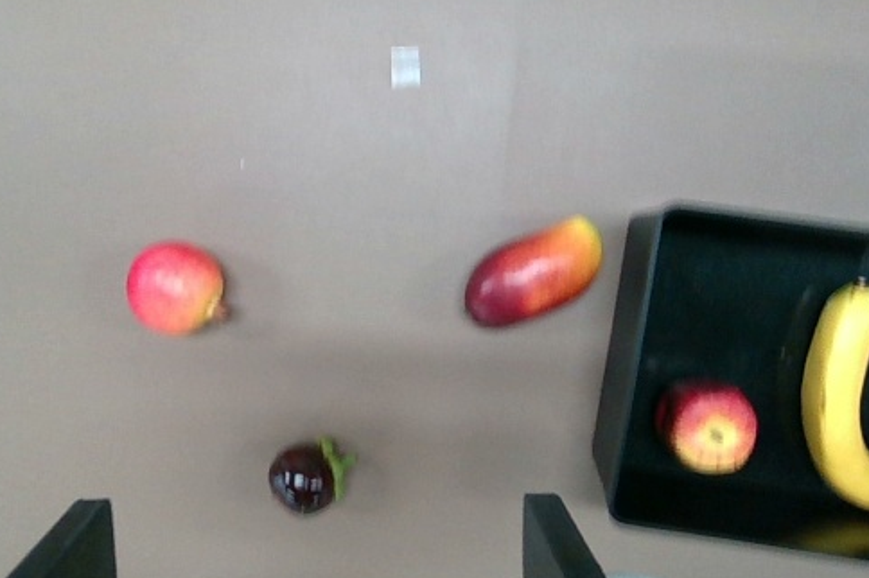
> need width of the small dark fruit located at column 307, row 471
63 mm.
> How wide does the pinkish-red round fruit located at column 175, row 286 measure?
75 mm.
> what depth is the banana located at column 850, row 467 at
559 mm.
